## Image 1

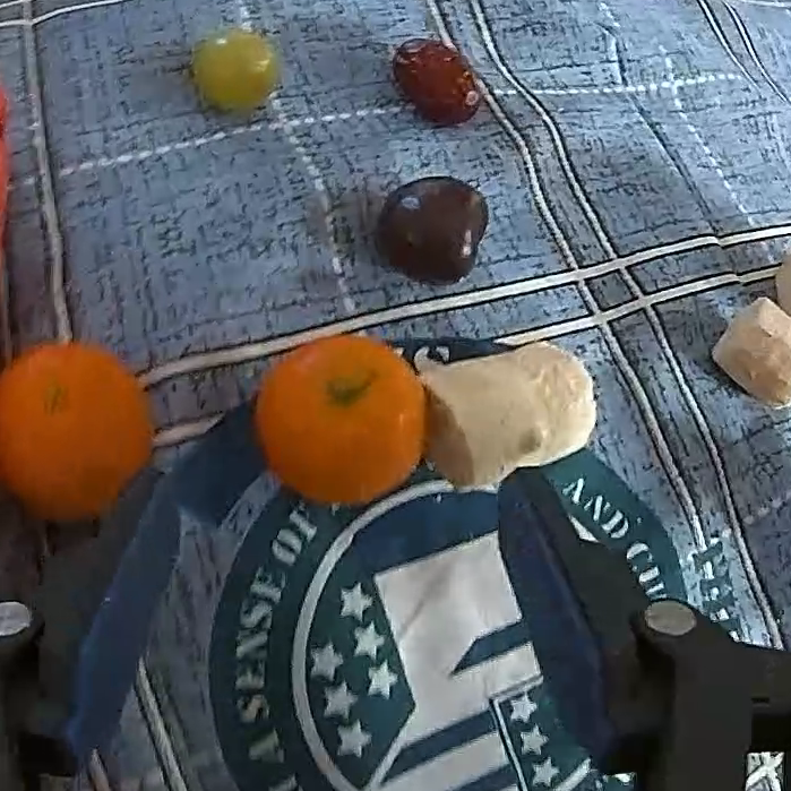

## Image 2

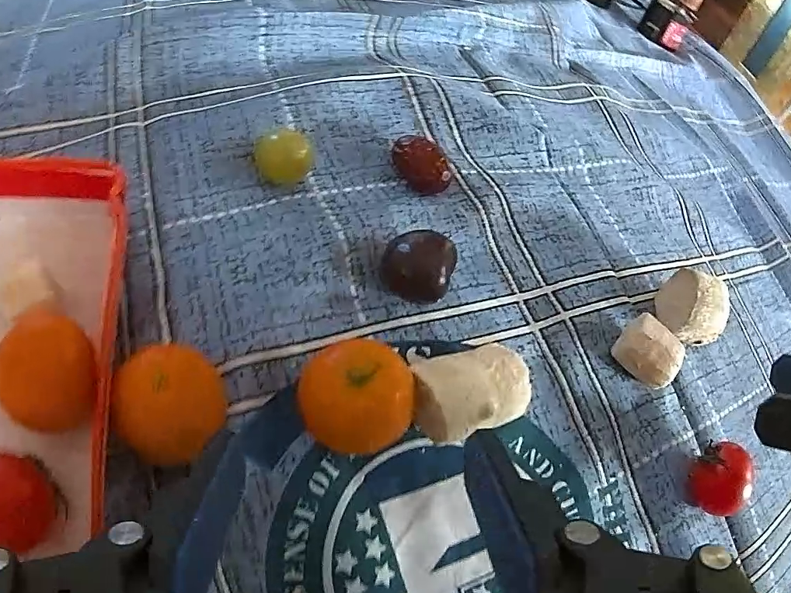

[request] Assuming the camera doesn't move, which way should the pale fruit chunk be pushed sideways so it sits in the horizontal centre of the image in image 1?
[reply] left
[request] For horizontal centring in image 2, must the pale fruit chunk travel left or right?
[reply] left
